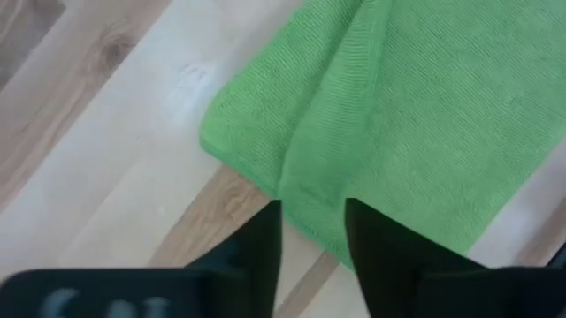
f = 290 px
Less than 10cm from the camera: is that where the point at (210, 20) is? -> Nope.
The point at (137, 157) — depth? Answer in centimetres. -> 18.1cm.
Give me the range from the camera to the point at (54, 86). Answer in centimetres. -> 17.4cm.
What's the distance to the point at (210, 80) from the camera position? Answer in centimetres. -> 18.0cm.
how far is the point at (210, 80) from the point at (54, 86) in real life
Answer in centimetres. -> 9.5cm.
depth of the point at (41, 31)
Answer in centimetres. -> 17.1cm.
